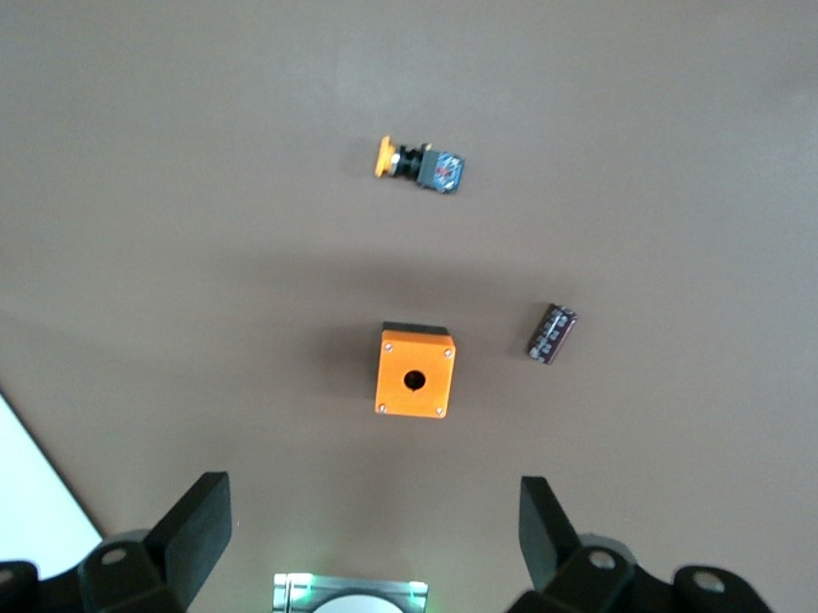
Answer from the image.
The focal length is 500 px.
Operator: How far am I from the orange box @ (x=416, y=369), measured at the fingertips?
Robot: approx. 12.8 inches
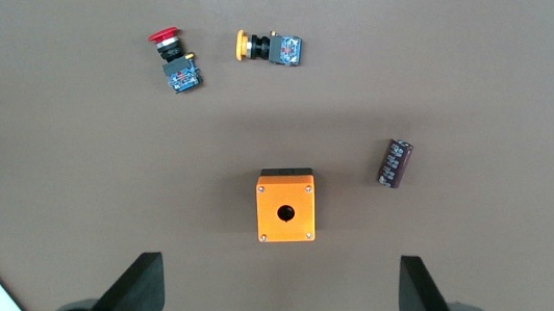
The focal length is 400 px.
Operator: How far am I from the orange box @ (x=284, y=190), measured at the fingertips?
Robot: approx. 13.4 inches
